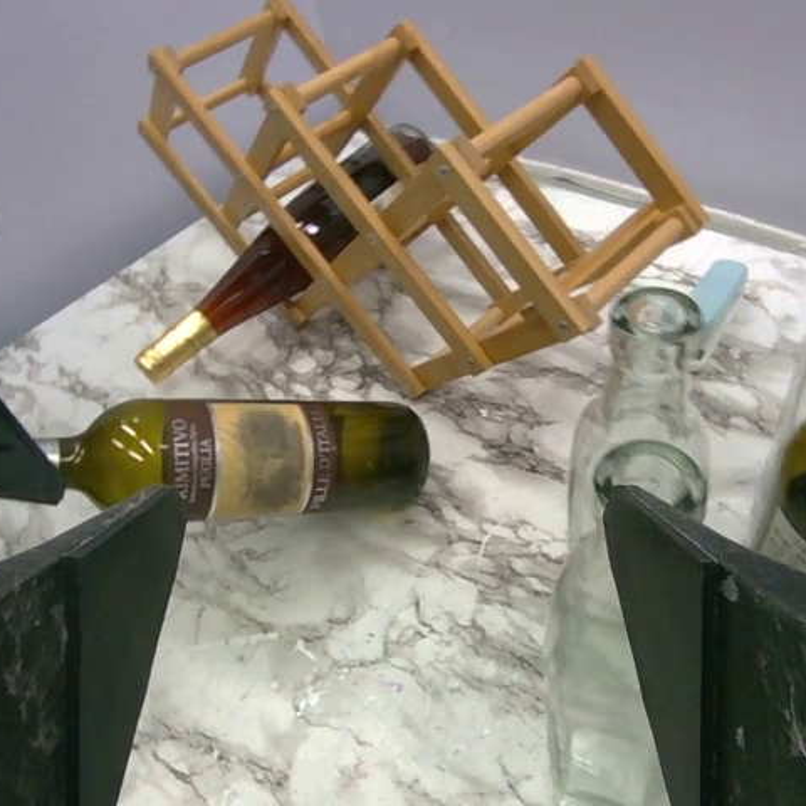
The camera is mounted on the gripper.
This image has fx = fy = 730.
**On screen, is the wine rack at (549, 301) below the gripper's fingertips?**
No.

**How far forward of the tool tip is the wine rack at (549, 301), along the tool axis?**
About 21.5 centimetres.

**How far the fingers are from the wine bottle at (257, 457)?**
About 28.2 centimetres.

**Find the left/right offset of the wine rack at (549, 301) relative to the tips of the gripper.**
7.4 centimetres right.

